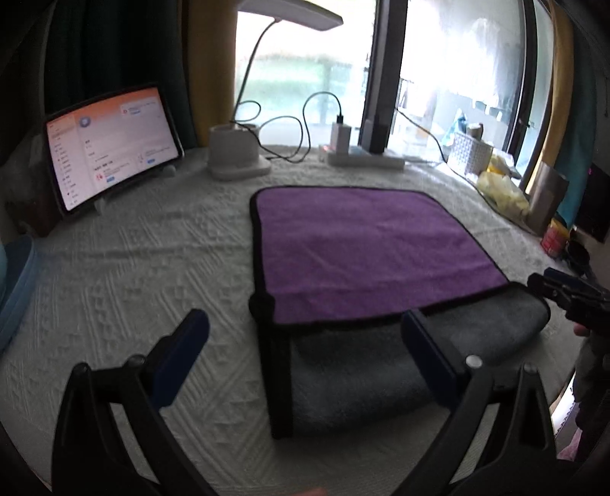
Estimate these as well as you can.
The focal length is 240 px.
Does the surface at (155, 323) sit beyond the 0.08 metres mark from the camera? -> yes
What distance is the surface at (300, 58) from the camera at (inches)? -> I'd estimate 17.8 inches.
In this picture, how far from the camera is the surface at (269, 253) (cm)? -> The surface at (269, 253) sits about 21.6 centimetres away.
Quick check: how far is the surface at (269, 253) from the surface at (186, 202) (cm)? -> Approximately 15.4 centimetres.
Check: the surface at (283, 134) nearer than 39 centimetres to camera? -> no
